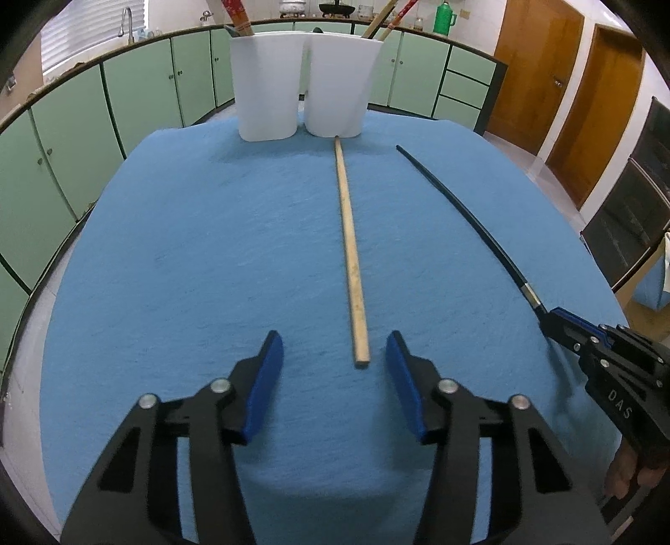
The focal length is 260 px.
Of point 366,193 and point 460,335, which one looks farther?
point 366,193

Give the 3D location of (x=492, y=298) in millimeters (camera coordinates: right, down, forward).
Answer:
(104, 15, 150)

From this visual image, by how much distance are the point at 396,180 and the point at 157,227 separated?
0.672 ft

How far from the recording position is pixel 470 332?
0.440 ft

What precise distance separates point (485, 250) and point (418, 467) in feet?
0.520

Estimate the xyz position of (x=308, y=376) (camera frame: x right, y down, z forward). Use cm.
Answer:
(-1.3, 4.7, 11.4)

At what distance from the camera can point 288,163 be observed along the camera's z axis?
0.715 ft

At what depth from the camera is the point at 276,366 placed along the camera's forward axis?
106mm

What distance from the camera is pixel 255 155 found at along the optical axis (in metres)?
0.224

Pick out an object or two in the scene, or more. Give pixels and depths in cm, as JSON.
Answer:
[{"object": "white double-cup utensil holder", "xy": [268, 87], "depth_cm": 19.1}, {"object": "pale wooden chopstick", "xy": [351, 256], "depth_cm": 15.2}]

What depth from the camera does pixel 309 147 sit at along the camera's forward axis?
23.9 centimetres

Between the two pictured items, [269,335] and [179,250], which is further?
[179,250]

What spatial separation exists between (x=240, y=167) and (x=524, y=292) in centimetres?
26.0

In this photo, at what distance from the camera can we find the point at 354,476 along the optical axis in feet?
0.286

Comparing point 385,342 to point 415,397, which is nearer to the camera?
point 415,397

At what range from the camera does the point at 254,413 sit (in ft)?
0.232

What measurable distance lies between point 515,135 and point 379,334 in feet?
10.038

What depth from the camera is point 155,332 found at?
116mm
